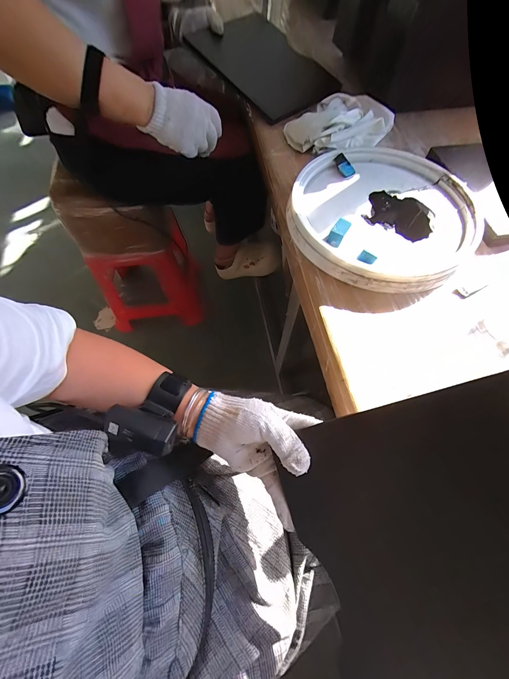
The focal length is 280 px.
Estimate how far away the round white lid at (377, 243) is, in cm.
45.6
